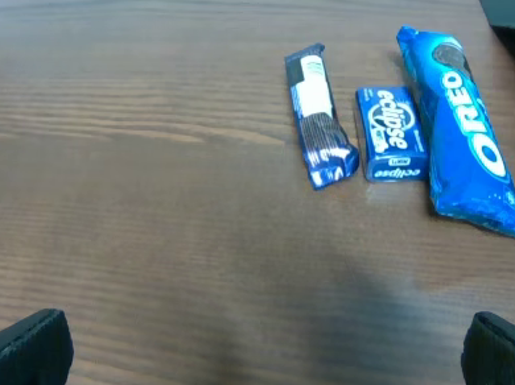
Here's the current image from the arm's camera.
From the end effector fingertips to the glossy blue cookie packet @ column 473, row 187 it is 0.183 m.
